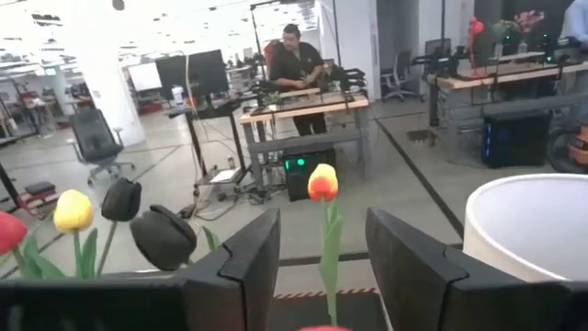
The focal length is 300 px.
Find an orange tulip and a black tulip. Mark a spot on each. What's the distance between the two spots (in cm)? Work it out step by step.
Orange tulip: pixel (323, 184), depth ~ 32.4 cm
Black tulip: pixel (163, 235), depth ~ 19.6 cm
Offset in the image plane ~ 12.1 cm
Depth offset = 32.4 - 19.6 = 12.8 cm
Straight-line distance = sqrt(offset in the image plane**2 + depth offset**2) = sqrt(12.1**2 + 12.8**2) = 17.6 cm
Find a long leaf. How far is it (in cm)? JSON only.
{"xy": [88, 251], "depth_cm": 31.3}
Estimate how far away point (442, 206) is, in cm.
246.0
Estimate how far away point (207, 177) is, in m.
3.467
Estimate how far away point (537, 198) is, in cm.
25.5
